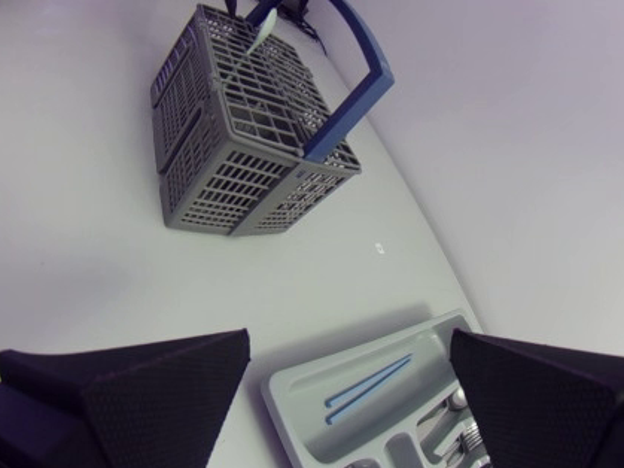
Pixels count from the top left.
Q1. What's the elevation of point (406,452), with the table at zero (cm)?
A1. 3.5

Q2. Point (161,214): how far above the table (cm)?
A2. 0.0

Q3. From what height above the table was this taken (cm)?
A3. 23.8

